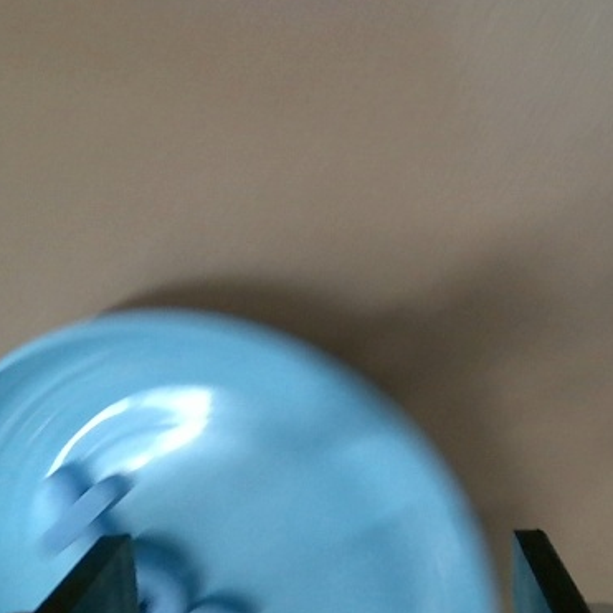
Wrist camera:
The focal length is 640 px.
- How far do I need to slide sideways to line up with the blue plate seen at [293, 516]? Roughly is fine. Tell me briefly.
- Maybe 14 millimeters to the left.
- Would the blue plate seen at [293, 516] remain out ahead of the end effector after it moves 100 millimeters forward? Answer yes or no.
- No
